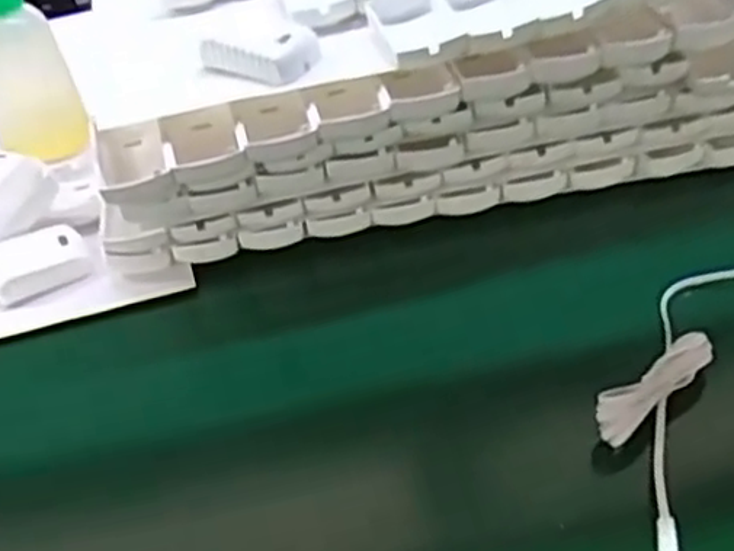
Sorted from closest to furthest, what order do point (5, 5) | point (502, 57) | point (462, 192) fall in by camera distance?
point (502, 57) < point (462, 192) < point (5, 5)

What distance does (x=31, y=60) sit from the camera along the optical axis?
0.640m

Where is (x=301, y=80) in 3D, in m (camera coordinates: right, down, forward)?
(-0.035, -0.104, 0.503)

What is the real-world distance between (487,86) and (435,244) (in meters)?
0.111

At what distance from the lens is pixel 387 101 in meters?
0.496

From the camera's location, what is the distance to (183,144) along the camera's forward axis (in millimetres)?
518

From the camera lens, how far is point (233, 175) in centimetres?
50.1

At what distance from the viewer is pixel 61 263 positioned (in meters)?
0.555

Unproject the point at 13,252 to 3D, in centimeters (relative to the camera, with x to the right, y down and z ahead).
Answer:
(-21.4, -1.4, 55.9)

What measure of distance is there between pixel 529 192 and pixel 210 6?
22.7 cm

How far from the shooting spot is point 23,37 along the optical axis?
0.633 m

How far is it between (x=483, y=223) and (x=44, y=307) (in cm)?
26.9

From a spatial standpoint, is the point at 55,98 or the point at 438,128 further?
the point at 55,98

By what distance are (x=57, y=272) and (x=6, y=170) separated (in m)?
0.114

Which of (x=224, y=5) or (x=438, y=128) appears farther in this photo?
(x=224, y=5)

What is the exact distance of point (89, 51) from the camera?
58.4 cm

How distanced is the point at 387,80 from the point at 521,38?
0.074m

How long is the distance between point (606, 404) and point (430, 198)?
0.584 feet

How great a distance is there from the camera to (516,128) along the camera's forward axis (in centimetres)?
53.8

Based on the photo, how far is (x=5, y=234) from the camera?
1.876 ft

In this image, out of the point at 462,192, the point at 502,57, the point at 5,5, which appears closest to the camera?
the point at 502,57

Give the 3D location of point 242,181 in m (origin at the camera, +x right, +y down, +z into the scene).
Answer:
(-0.070, -0.053, 0.521)
